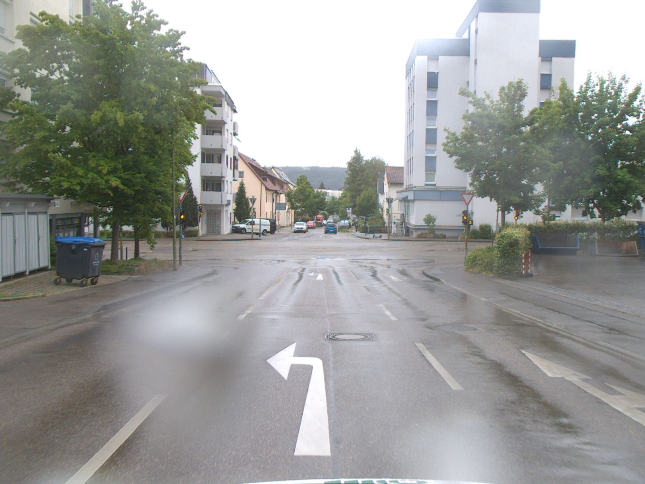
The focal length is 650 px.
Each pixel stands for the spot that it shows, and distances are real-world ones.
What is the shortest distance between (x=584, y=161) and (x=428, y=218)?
1086 inches

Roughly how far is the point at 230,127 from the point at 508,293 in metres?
60.8

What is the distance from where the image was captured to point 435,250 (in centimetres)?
4926

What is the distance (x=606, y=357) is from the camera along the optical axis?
8828 mm

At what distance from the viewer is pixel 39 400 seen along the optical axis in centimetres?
627

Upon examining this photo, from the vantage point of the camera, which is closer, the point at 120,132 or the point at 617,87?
the point at 120,132

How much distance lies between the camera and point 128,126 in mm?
22685

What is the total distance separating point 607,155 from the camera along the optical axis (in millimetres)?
37172

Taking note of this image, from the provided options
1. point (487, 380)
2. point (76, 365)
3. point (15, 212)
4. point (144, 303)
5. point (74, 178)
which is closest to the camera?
point (487, 380)

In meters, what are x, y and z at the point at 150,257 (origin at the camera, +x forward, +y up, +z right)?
(29.94, -0.66, -7.84)

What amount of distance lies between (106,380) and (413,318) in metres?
6.91

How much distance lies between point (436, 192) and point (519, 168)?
36.8 metres

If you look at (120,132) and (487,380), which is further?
(120,132)

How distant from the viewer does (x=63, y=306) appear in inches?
534

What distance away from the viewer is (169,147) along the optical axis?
2736cm

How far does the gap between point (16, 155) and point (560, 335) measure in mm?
19037

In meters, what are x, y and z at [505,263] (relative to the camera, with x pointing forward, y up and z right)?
(23.65, -0.76, 6.70)

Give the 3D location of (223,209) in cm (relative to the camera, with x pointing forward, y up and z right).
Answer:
(7103, 336, -1070)

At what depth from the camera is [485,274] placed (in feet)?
80.6

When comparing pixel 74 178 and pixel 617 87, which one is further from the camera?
pixel 617 87

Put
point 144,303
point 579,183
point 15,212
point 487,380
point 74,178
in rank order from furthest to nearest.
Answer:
point 579,183, point 74,178, point 15,212, point 144,303, point 487,380

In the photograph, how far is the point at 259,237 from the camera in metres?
66.5

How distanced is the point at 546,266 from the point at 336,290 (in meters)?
10.7
